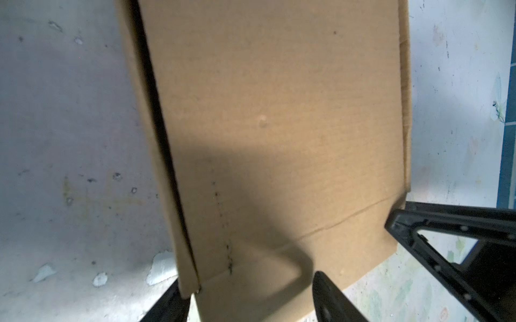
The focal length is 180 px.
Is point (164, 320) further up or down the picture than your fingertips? Down
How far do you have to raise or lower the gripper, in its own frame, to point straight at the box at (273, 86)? Up: 3.3 inches
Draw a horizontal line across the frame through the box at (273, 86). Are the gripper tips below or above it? Below
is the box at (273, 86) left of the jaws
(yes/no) No
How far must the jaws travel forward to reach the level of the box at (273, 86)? 1.1 inches
